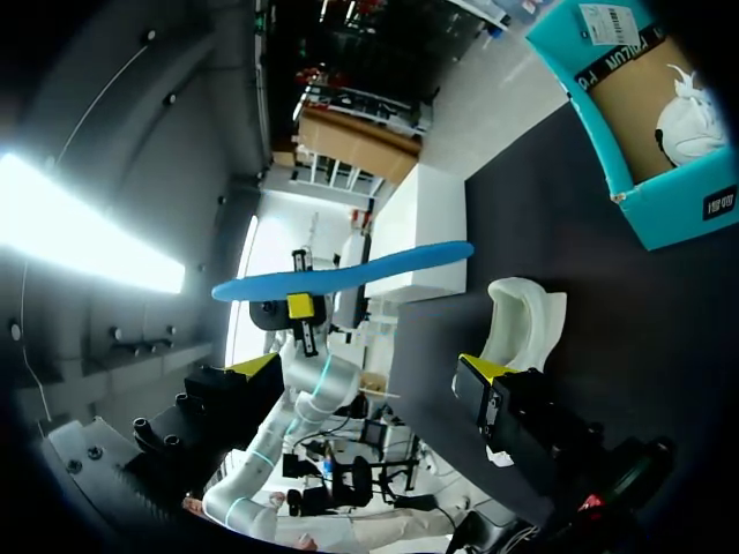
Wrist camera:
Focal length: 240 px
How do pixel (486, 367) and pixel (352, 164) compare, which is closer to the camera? pixel (486, 367)
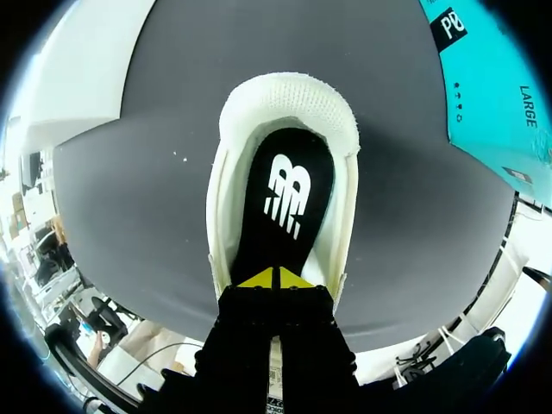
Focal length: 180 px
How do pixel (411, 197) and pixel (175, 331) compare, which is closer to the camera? pixel (411, 197)
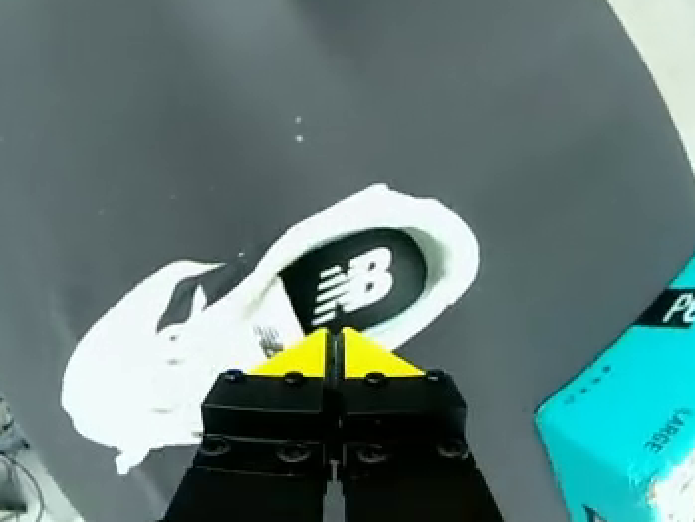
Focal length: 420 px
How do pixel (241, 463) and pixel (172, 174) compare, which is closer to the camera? pixel (241, 463)
